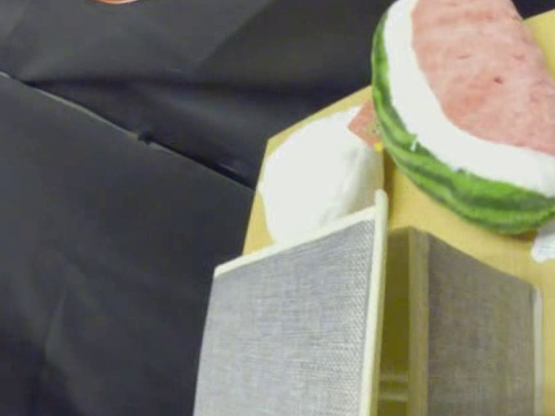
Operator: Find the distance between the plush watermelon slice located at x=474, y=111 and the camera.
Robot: Roughly 27.8 centimetres.
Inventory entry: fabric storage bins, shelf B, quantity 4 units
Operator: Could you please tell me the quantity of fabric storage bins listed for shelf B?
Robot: The listed quantity is 4 units.
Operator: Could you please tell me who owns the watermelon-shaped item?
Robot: The photo can't show that.
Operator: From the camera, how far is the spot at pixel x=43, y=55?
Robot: Roughly 75.0 centimetres.
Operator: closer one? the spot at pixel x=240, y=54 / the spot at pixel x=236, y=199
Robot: The spot at pixel x=240, y=54.
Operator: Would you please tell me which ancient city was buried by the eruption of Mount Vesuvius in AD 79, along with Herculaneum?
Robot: Pompeii was buried by that eruption along with Herculaneum.
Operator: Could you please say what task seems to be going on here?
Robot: It's unclear; possibly handling objects on a table.
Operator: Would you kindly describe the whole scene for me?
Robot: A soft-looking watermelon slice rests on a yellowish wooden surface, next to a rounded white item. In front are grey, woven-looking panels with pale edging. Dark material fills the left side, with a bit of something orange at the top edge.
